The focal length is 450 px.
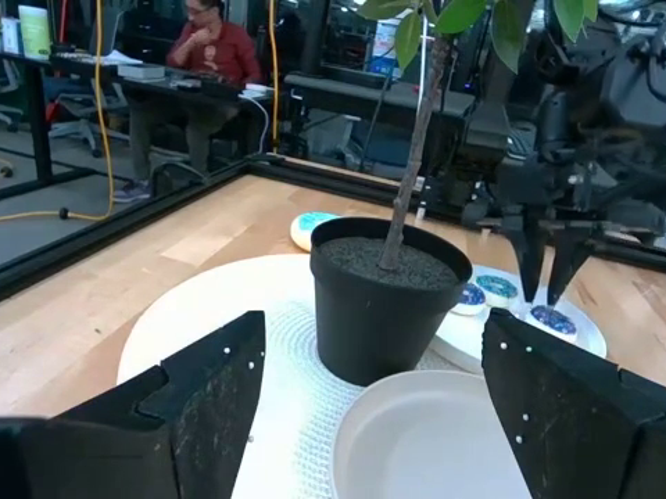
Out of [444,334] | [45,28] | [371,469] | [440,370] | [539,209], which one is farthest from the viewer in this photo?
[45,28]

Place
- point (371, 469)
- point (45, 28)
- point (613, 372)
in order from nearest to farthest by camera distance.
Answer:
point (613, 372) → point (371, 469) → point (45, 28)

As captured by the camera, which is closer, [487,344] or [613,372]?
[613,372]

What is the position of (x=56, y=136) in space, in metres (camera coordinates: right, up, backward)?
(-2.039, 0.833, -3.301)

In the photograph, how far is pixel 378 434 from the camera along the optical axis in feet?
0.963

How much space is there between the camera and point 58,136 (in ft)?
10.828

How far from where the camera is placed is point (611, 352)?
0.449 metres

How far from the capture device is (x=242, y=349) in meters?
0.082

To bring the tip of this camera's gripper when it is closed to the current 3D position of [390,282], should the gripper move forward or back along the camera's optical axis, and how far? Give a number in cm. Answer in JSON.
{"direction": "forward", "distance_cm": 21.6}

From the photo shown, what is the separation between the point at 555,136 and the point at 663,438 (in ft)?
1.370

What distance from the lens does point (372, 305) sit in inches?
11.60

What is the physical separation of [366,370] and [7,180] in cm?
307.2

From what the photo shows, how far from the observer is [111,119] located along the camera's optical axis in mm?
3106

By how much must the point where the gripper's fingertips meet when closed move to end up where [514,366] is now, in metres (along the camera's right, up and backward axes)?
(0.026, -0.004, 0.018)

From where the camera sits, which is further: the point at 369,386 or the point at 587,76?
the point at 587,76

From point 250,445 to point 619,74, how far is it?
394 mm

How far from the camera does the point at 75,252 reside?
1.456ft

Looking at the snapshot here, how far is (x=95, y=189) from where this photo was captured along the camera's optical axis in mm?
2732

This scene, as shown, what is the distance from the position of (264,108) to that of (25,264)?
67.67 inches

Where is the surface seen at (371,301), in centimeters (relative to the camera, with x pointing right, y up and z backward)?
(2.5, -3.4, -29.2)

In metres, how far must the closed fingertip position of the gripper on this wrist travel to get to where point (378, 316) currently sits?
0.192

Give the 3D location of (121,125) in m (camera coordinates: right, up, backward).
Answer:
(-1.488, 0.873, -3.158)

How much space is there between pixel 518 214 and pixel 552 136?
0.258 feet

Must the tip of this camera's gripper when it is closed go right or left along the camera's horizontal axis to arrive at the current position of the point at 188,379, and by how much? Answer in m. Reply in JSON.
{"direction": "left", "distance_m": 0.033}

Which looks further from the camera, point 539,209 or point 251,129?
point 251,129

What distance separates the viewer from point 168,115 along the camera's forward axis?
7.207ft

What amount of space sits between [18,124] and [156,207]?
12.378 ft
